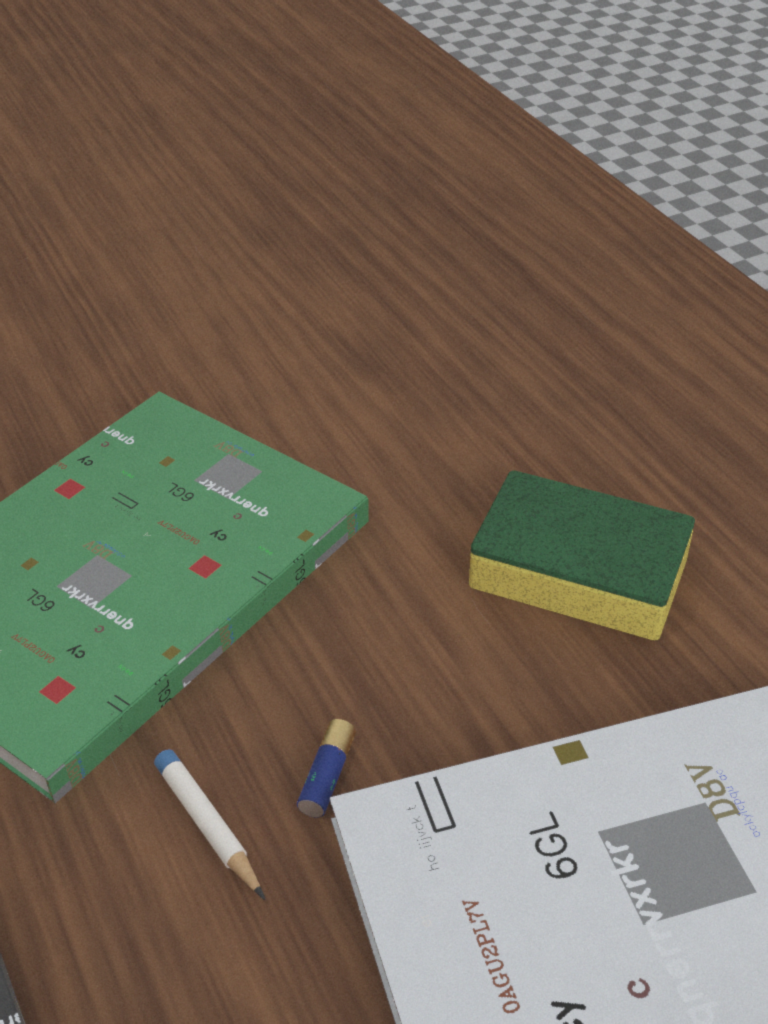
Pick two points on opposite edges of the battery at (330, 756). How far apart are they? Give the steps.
Actual span ≈ 5.1 cm
Opposite edges: (307, 815), (345, 721)
Span in pixels = √((345 - 307)² + (815 - 721)²) = 101 px
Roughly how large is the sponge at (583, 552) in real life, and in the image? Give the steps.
Actual span ≈ 11.1 cm
Opposite edges: (482, 523), (679, 580)
Span in pixels = √((679 - 482)² + (580 - 523)²) = 205 px
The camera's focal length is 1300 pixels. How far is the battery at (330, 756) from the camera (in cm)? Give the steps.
Depth = focal length × actual span / span in pixels = 1300 × 5.1 / 101 = 65.6 cm
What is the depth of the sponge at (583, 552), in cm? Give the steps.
Depth = focal length × actual span / span in pixels = 1300 × 11.1 / 205 = 70.4 cm
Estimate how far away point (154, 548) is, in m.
0.730
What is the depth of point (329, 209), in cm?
104.4
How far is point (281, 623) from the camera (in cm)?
71.4
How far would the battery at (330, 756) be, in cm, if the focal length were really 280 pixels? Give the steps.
Depth = focal length × actual span / span in pixels = 280 × 5.1 / 101 = 14.1 cm
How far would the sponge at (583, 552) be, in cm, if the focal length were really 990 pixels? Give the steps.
Depth = focal length × actual span / span in pixels = 990 × 11.1 / 205 = 53.6 cm
